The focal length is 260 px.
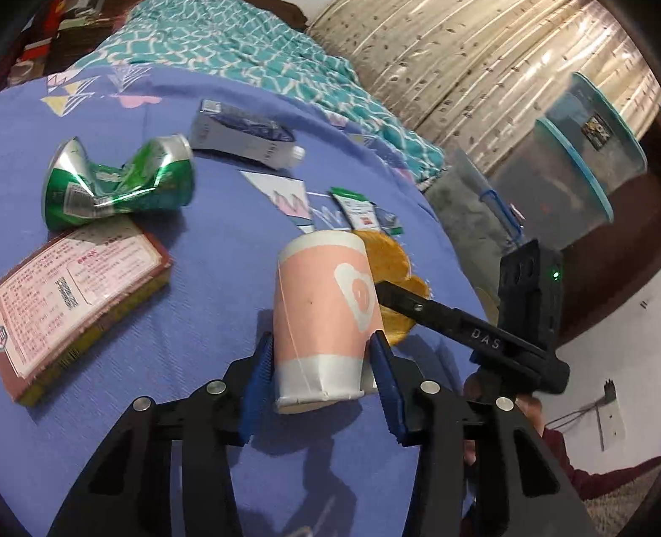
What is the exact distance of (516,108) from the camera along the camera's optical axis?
0.89 meters

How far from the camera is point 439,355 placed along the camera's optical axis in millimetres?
279

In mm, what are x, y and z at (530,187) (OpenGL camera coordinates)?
(574, 237, -553)

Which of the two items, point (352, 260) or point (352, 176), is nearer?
point (352, 260)

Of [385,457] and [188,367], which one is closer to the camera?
[188,367]

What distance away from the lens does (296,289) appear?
11.4cm

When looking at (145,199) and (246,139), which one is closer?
(145,199)

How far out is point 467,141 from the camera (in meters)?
1.14

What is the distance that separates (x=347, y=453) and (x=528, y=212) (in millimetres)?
763

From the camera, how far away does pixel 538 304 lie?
0.438ft

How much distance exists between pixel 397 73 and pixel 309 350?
1820 mm

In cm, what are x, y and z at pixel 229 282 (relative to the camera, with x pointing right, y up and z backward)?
(-7.0, -0.9, -17.0)

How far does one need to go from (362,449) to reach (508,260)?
0.20 m

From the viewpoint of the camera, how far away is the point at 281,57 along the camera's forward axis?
0.97 meters

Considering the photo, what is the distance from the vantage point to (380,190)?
0.47 m

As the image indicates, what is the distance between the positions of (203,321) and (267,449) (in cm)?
8.6

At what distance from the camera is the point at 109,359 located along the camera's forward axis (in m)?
0.09
